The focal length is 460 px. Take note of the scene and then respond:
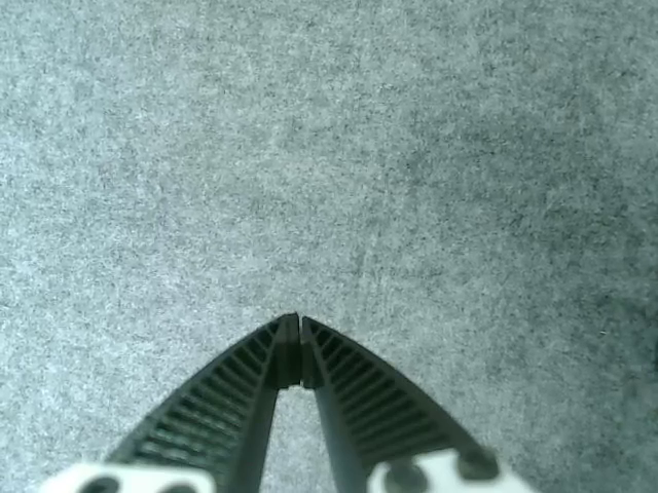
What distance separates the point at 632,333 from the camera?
25.2 centimetres

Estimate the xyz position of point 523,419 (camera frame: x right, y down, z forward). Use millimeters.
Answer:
(110, 96, 261)

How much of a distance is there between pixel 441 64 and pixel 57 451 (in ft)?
1.08

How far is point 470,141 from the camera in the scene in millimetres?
257

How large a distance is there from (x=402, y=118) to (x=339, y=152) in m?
0.04

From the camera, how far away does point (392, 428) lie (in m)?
0.09

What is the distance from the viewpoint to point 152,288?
0.918ft

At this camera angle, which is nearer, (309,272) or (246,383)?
(246,383)

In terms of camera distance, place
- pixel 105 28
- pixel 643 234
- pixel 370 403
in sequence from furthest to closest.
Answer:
pixel 105 28 → pixel 643 234 → pixel 370 403

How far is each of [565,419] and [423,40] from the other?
0.22 metres

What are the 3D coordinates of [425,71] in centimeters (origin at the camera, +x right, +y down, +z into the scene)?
(5.4, -9.8, 25.8)

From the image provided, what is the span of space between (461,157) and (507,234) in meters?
0.05

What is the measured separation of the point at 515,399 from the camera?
0.26 m

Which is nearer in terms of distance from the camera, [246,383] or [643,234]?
[246,383]

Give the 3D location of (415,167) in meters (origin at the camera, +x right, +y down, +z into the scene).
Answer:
(0.050, -0.045, 0.260)

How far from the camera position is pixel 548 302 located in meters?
0.26

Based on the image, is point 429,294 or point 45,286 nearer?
point 429,294

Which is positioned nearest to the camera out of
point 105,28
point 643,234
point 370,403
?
point 370,403

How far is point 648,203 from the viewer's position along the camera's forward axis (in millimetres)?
249

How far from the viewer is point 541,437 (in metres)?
0.26

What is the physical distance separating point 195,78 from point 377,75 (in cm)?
10.5

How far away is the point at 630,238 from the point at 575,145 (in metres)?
0.06

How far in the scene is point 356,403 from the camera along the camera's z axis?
0.314 feet
